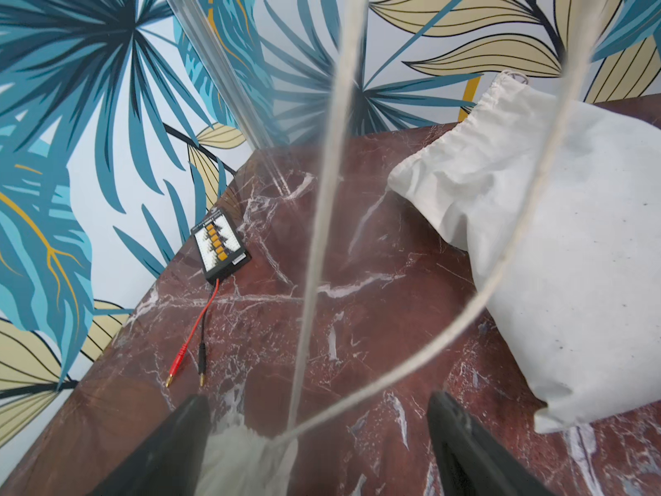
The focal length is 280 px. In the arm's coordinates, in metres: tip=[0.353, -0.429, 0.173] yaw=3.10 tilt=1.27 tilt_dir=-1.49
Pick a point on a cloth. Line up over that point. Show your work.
Cloth: pixel (602, 302)
Going straight down, the gripper lands at: (396, 476)
Offset right in the image ≈ 0.143 m
Offset up in the image ≈ 0.061 m
Image right, in the arm's axes = (cos(yaw), sin(yaw)) = (cos(3.10), sin(3.10)) = (-0.999, 0.042)
Image up, in the arm's axes = (-sin(yaw), cos(yaw)) = (-0.042, -0.999)
Move = offset right × image right + offset up × image up = 0.143 × (-0.999, 0.042) + 0.061 × (-0.042, -0.999) = (-0.145, -0.055) m
Target = tip + move = (0.353, -0.429) + (-0.145, -0.055) = (0.208, -0.484) m
Distance to move = √((-0.145)² + (-0.055)²) = 0.155 m
Lined up already (within 0.02 m)? 0.155 ≥ 0.02, so no
